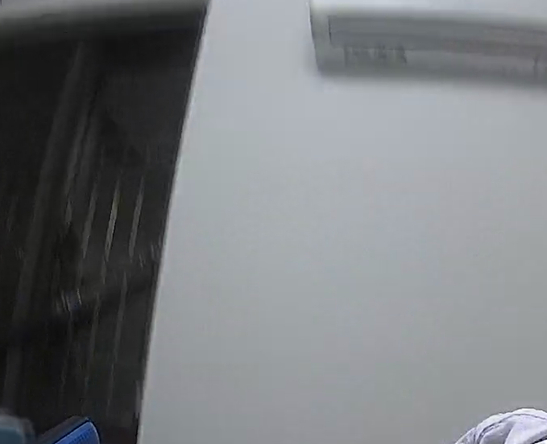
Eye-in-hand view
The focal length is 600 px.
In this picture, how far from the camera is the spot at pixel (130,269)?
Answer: I'd say 5 ft.
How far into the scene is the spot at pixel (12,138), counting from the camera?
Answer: 6 ft.
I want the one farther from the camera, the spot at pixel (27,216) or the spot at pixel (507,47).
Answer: The spot at pixel (27,216), by depth.
